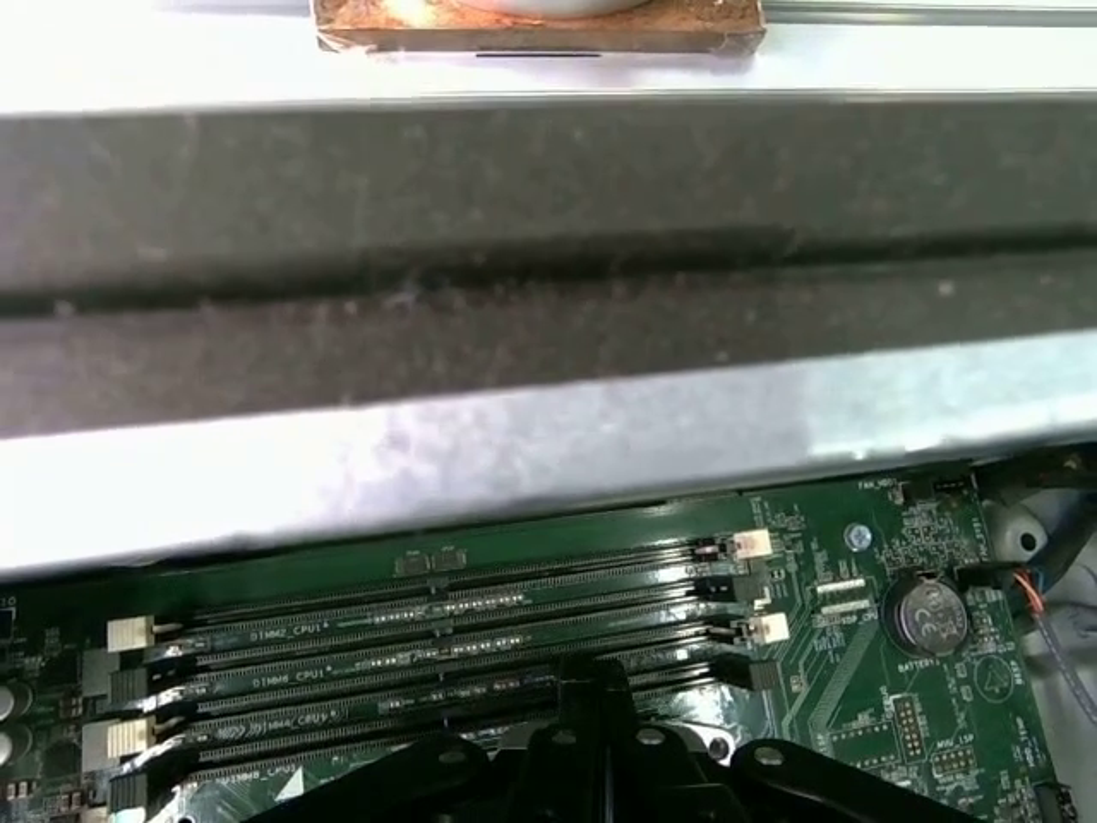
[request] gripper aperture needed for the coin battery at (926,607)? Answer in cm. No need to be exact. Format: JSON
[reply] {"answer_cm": 2}
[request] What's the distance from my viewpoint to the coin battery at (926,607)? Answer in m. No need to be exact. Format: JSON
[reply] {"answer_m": 0.18}
